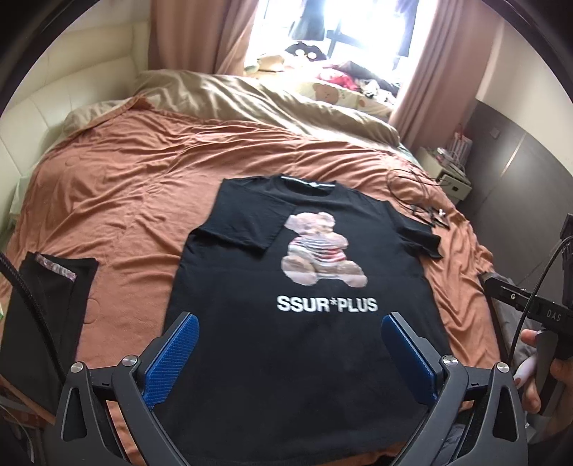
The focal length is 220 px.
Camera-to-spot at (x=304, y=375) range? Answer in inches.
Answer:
11.8
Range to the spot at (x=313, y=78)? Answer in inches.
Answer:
49.1
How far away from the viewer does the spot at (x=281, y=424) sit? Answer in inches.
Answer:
9.6
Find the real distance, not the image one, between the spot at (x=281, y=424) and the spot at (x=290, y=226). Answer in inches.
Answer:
16.2
